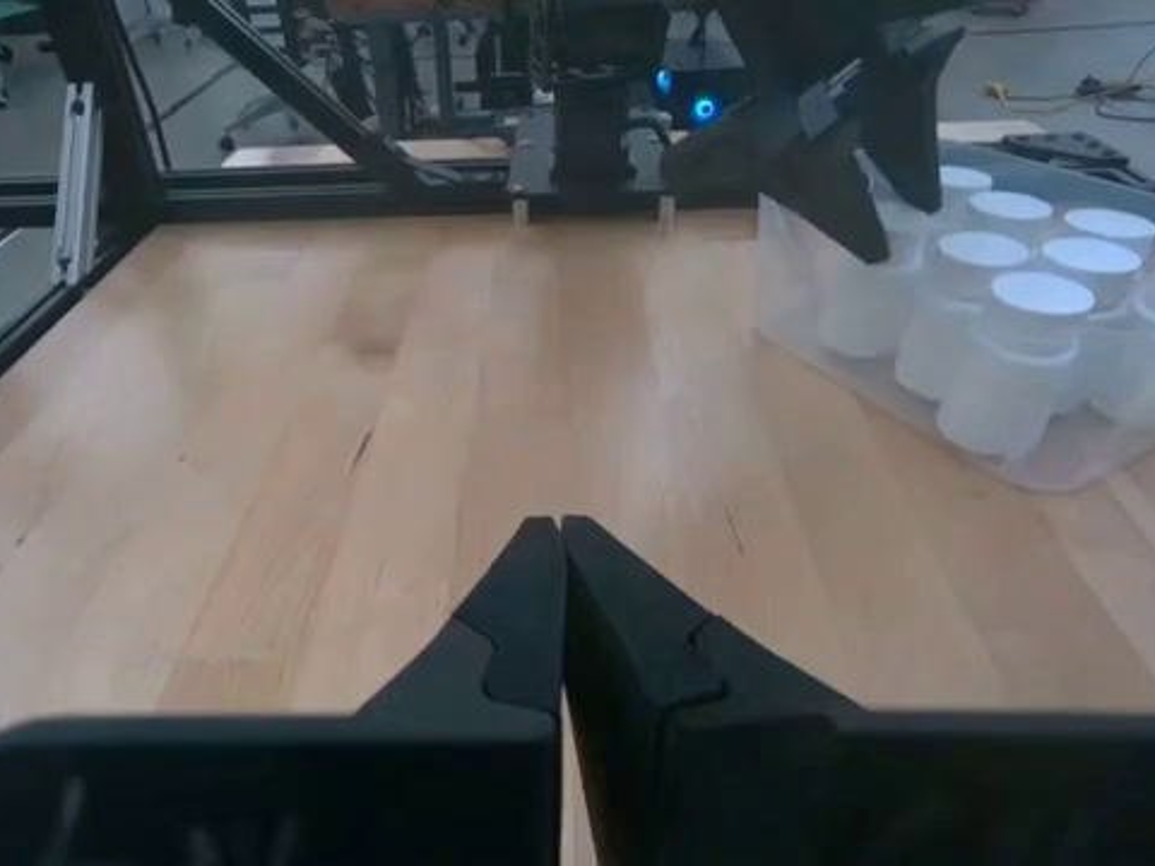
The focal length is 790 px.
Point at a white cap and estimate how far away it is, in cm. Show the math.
Location: (1098, 263)
Endpoints: (1067, 239), (1129, 291)
Size in pixels = √((1129 − 1067)² + (291 − 239)²) = 81 px
Real size ≈ 3.3 cm
Depth = focal length × real size / size in pixels = 790 × 3.3 / 81 = 32.2 cm
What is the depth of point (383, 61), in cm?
175.3
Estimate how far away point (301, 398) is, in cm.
41.2
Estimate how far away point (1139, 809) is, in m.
0.035
